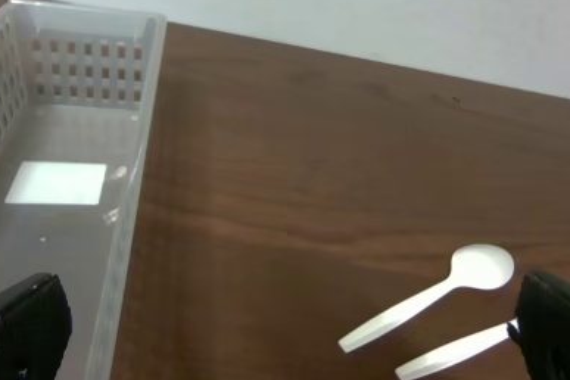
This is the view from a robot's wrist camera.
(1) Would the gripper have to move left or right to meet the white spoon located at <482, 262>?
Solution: right
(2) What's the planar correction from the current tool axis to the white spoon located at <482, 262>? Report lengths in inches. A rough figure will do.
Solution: right by 6 inches and down by 6 inches
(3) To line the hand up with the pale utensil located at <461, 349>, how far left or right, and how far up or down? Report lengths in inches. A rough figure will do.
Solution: right by 4 inches and down by 6 inches
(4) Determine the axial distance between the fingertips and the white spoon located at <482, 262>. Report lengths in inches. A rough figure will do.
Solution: 8 inches
